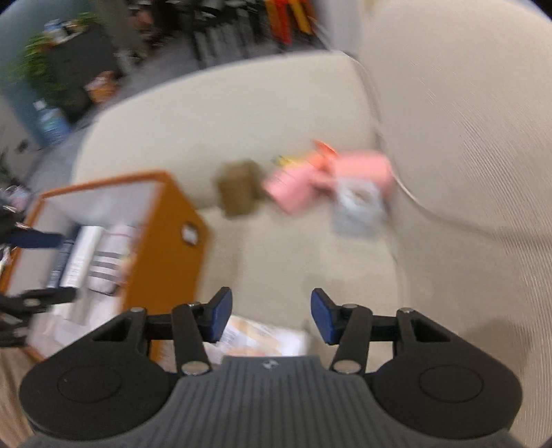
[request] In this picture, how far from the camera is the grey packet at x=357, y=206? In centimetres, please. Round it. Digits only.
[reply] 26
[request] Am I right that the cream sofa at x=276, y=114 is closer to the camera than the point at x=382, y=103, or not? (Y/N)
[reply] N
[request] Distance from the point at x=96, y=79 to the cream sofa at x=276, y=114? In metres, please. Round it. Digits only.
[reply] 3.14
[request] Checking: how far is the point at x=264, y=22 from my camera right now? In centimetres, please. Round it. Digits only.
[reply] 199
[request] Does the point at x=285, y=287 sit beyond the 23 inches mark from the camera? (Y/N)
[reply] N
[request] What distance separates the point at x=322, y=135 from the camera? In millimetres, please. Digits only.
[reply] 364
